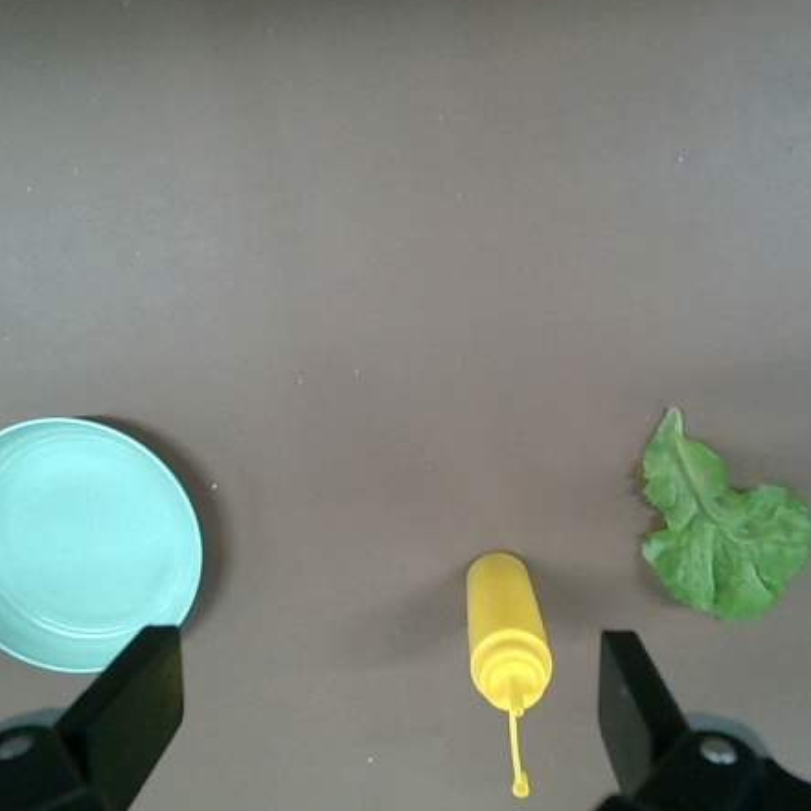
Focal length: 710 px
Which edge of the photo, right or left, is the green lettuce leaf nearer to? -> right
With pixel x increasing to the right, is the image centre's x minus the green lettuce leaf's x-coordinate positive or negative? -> negative
